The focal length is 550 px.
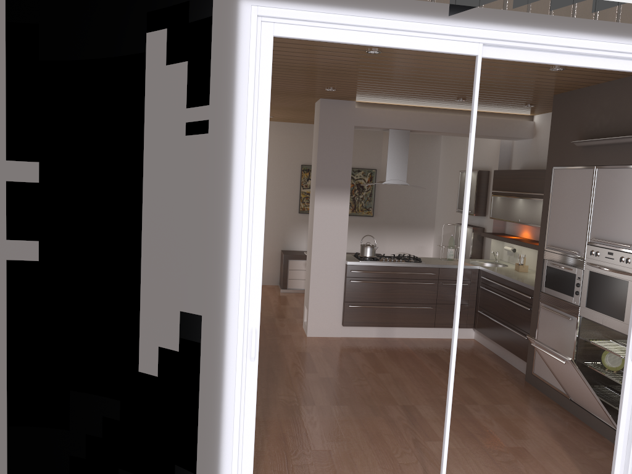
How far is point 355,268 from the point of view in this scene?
20.4ft

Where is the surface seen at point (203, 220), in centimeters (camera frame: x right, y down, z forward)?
(-54, -8, 260)

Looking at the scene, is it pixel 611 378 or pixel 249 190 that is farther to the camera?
pixel 611 378

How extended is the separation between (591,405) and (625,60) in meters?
2.62

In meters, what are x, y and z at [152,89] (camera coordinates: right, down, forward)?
(-0.75, -0.67, 2.50)

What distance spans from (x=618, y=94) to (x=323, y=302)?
11.8ft

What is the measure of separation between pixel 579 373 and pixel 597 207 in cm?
134

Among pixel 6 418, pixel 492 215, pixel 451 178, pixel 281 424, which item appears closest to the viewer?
pixel 6 418

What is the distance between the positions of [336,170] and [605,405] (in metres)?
3.45

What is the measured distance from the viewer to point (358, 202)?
9.22m

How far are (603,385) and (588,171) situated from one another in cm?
180

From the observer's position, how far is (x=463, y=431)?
410 centimetres

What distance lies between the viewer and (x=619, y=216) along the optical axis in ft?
13.4

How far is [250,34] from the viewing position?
8.35 feet

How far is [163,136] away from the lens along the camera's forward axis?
8.32 ft

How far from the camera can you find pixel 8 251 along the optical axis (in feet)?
8.18

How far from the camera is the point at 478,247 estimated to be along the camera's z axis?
7274 millimetres

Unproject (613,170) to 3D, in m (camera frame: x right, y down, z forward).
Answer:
(2.27, -0.51, 4.18)

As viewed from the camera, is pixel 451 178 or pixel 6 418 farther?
pixel 451 178

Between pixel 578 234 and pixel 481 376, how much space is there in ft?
5.48

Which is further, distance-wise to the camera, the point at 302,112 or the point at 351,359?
the point at 302,112

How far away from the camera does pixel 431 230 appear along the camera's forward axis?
9472 mm

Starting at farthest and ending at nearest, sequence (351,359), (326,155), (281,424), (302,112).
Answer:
(302,112) > (326,155) > (351,359) > (281,424)
